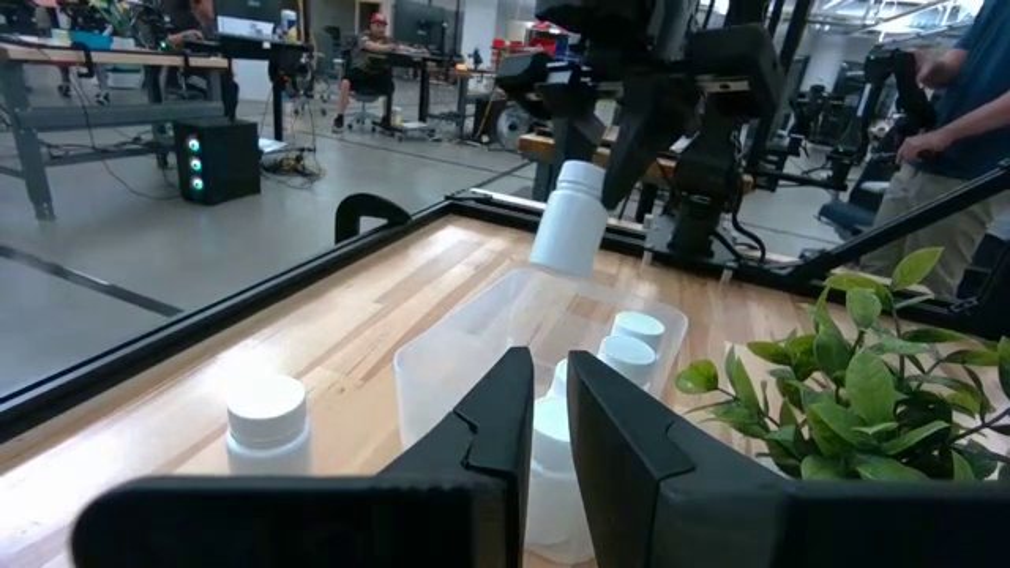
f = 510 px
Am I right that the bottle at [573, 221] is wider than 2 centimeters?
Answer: Yes
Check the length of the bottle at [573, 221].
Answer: 6.9 centimeters
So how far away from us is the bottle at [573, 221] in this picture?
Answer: 31.2 centimeters
